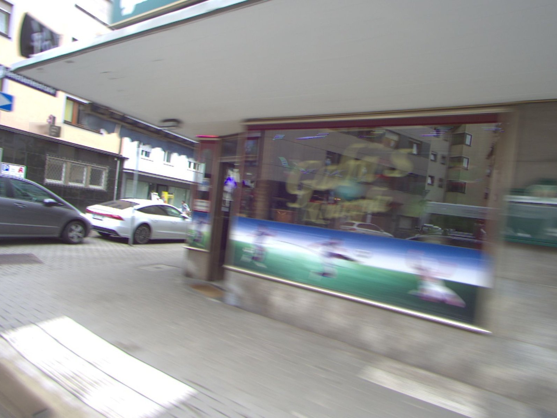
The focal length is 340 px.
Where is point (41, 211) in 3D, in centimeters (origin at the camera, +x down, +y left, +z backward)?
(6, 568, -817)

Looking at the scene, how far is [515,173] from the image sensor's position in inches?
121

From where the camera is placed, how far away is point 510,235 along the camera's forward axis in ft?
9.95

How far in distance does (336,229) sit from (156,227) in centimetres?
913

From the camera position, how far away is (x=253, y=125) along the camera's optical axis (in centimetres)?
459

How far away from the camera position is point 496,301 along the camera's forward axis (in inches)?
120

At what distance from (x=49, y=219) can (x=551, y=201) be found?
9599 mm

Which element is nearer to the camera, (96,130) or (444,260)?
(444,260)

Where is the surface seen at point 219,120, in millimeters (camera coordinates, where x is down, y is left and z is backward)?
(-1224, 854, -4992)

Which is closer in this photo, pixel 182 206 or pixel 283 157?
pixel 283 157

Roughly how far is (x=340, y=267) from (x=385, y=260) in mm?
495

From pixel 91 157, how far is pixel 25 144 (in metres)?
3.73

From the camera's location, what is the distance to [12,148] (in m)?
16.8

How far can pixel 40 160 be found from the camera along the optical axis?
711 inches

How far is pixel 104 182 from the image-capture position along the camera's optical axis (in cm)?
2187

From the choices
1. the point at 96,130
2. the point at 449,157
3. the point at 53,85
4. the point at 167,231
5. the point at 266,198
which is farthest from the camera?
the point at 167,231

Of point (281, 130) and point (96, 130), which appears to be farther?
point (96, 130)

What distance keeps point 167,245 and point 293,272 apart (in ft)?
27.8

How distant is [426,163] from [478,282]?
5.35 m

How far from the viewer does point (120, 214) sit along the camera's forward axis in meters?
10.6

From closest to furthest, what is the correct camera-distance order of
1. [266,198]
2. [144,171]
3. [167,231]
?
[266,198] < [167,231] < [144,171]

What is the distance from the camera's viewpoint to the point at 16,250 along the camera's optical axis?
7370 millimetres

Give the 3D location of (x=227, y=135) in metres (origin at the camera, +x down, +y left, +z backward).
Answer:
(-1.20, 0.87, -5.85)
